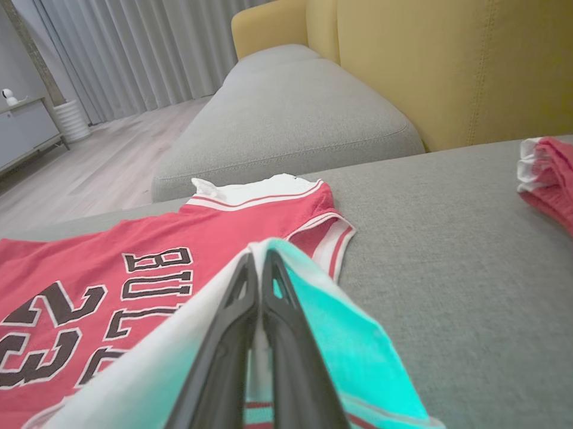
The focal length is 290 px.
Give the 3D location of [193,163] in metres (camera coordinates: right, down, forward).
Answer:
(-0.191, -0.104, 0.596)

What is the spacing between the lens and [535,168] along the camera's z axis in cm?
21.9

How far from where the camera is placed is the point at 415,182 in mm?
310

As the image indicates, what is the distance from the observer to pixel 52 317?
211 millimetres

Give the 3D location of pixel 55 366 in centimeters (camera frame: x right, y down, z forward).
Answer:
(-15.5, 10.2, 17.3)

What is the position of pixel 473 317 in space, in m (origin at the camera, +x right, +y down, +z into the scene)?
(0.104, 0.058, 0.169)

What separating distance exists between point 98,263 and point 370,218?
0.246m

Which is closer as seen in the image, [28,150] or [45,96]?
[28,150]

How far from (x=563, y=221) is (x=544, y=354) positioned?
10.2cm

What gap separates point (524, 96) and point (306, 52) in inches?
60.19

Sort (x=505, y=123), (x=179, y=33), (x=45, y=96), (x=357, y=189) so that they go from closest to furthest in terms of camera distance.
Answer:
(x=357, y=189), (x=505, y=123), (x=45, y=96), (x=179, y=33)

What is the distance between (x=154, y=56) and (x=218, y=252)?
3.794m

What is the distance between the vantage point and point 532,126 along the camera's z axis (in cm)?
49.0

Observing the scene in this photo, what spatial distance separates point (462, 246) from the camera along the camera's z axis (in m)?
0.217

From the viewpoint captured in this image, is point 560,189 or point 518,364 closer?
point 518,364

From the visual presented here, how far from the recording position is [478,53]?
46.3 cm

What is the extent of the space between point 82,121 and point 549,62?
371.8 centimetres

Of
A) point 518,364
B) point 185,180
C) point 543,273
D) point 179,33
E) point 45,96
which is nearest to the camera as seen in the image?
point 518,364

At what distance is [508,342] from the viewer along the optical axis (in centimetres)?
15.4

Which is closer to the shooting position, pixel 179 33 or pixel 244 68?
pixel 244 68

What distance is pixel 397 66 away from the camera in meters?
0.720

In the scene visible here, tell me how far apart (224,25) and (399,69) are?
316.5 centimetres

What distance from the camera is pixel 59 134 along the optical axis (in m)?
2.655
